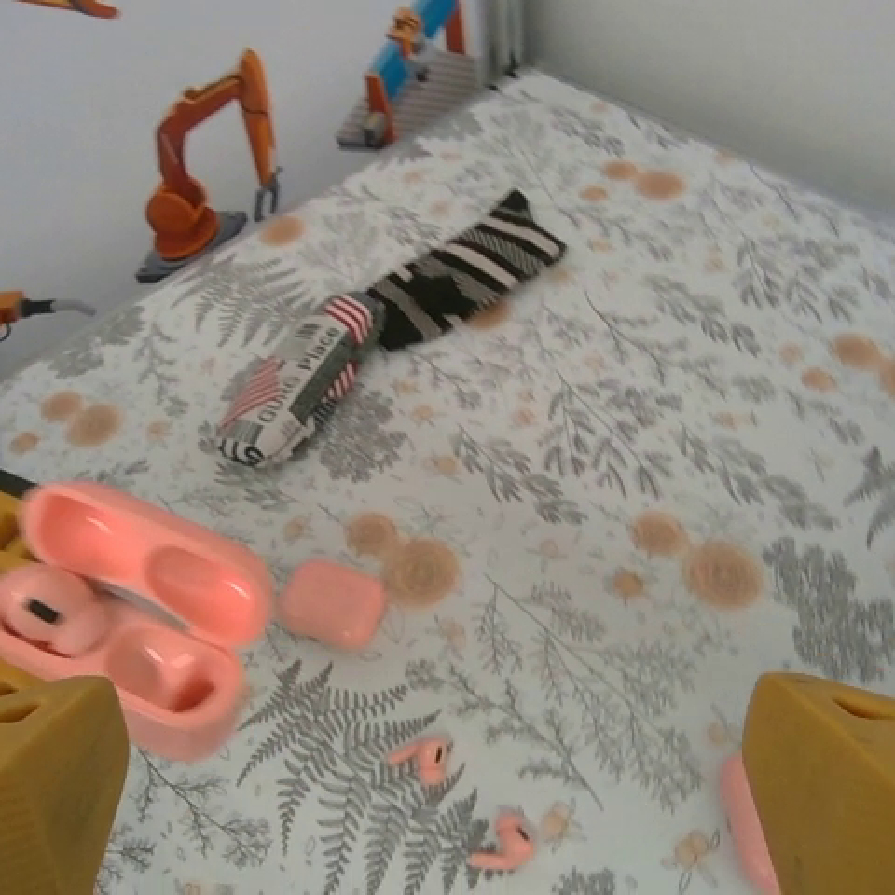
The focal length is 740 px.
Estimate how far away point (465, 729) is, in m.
0.384
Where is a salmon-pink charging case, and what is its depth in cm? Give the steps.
Pixel: (45, 614)
Edges: (20, 566), (241, 669)
Size in the image = sqrt((241 - 20)**2 + (669 - 566)**2) = 244 px
Physical size ~ 5.4 cm
Depth = focal length * physical size / size in the image = 740 * 5.4 / 244 = 16.4 cm
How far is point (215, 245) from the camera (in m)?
0.738
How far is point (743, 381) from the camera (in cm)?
49.2
